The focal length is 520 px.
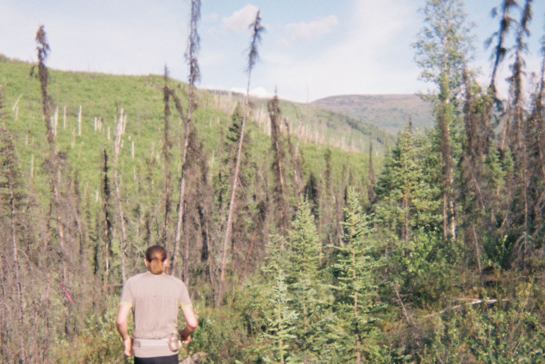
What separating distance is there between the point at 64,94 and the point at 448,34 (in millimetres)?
52753

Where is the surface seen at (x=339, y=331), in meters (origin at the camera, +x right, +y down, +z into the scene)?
(0.81, 1.78, 6.05)

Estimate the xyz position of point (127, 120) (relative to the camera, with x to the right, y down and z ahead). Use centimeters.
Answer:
(-1730, -717, 6466)

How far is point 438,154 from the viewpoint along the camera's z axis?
25.8m

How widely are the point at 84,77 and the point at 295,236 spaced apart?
262 ft

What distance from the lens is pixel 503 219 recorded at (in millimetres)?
15251

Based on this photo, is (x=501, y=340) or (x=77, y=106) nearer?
(x=501, y=340)

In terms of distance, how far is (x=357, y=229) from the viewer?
6778mm

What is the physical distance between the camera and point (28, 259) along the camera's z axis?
5.40m

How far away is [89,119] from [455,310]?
62315 millimetres

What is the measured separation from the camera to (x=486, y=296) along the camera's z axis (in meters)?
8.25

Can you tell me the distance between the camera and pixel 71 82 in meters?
76.8

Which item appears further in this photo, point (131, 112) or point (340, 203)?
point (131, 112)

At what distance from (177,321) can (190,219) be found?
1530cm

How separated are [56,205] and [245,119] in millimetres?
9200

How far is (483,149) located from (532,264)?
13.0 m

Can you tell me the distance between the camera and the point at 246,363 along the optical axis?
258 inches

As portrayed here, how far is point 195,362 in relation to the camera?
845 cm

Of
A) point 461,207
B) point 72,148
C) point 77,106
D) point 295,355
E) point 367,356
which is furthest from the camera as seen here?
point 77,106

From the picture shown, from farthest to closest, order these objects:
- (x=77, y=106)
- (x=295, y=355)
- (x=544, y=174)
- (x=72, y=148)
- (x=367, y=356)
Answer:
(x=77, y=106) → (x=72, y=148) → (x=544, y=174) → (x=367, y=356) → (x=295, y=355)

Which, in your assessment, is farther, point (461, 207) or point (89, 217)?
point (89, 217)

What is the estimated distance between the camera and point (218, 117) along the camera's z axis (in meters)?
74.6

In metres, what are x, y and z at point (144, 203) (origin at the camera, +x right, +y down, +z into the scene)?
(-7.83, 1.41, 32.31)
